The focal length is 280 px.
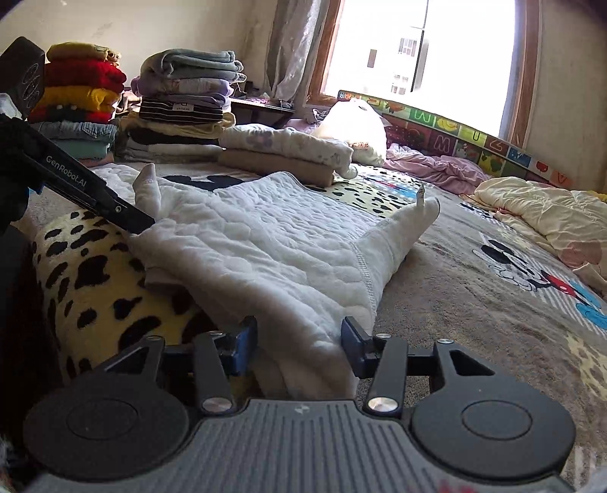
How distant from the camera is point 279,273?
15.4 cm

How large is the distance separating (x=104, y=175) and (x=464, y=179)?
56.56 inches

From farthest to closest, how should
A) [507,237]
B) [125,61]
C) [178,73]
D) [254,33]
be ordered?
[254,33]
[125,61]
[507,237]
[178,73]

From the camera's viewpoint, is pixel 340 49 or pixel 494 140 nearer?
pixel 494 140

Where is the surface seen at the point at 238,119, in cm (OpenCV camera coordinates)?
(-51.1, -113.0, 211.4)

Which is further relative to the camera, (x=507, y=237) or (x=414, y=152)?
(x=414, y=152)

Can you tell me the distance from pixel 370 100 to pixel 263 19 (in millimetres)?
1240

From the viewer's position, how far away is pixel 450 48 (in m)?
1.333

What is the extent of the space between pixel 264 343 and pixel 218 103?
55.1cm

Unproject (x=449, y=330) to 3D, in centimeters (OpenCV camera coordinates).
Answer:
(12.8, 6.4, 21.1)

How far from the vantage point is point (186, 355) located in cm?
8.0

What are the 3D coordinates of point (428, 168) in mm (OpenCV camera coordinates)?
(634, -432, 1250)

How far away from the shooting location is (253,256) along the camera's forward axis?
6.32 inches

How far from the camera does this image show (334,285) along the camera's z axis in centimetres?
16.0

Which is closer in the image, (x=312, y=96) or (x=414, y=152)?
(x=414, y=152)

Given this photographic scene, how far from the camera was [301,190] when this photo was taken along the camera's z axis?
44.5 centimetres

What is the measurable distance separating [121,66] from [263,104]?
1.019m

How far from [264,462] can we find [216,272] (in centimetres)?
10.7

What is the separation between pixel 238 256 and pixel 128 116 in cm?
56.6

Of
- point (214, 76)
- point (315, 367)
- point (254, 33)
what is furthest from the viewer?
point (254, 33)

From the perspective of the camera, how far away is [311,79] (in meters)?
1.813

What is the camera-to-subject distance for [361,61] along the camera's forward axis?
5.451 ft

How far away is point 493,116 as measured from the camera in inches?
54.24
